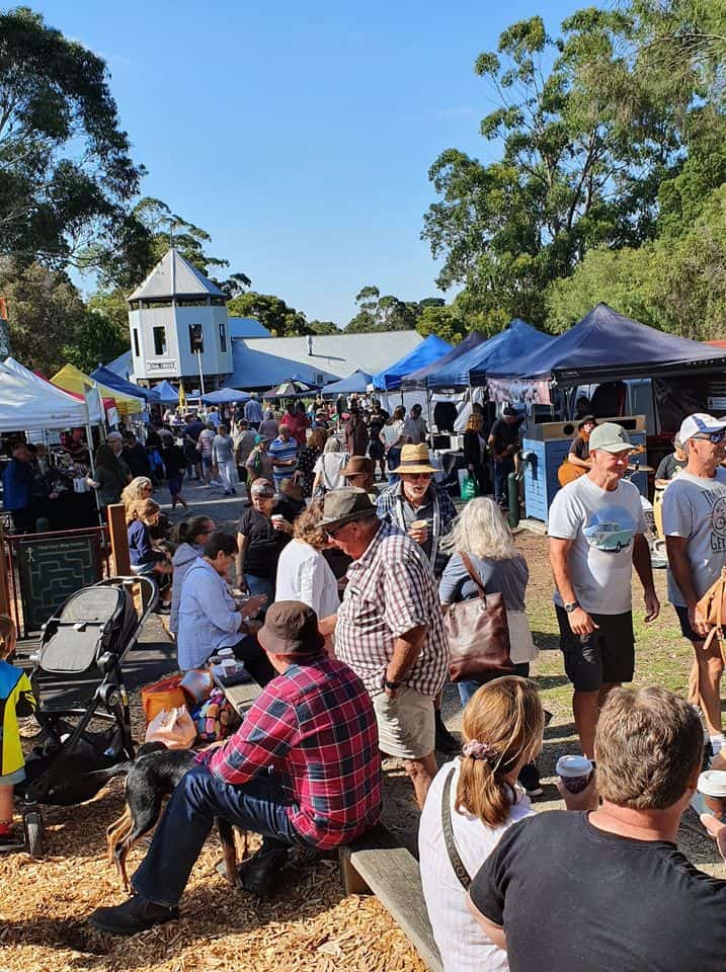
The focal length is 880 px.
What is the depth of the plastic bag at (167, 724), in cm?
470.7
